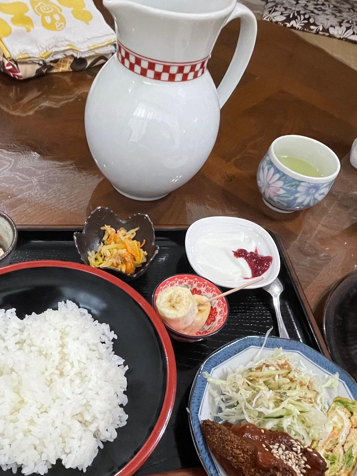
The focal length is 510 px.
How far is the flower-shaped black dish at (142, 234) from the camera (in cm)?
48.2
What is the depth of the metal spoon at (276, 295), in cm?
47.1
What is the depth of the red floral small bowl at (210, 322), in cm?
45.3
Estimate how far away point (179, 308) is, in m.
0.426
